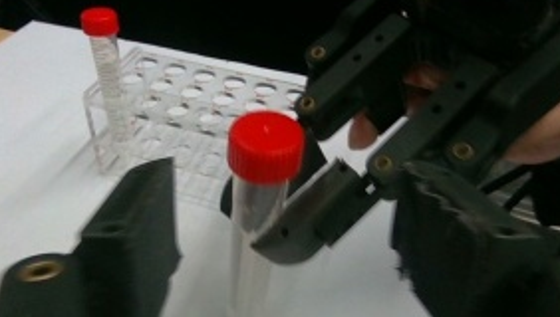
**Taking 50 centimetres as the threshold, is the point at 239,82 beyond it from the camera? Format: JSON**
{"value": false}

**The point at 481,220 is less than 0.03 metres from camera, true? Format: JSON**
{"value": false}

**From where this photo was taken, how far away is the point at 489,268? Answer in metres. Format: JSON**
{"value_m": 0.071}

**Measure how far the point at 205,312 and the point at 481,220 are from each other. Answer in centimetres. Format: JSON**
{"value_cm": 21.3}

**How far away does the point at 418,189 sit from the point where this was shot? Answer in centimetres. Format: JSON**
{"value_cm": 9.0}

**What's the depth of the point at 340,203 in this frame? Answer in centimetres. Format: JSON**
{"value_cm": 13.5}

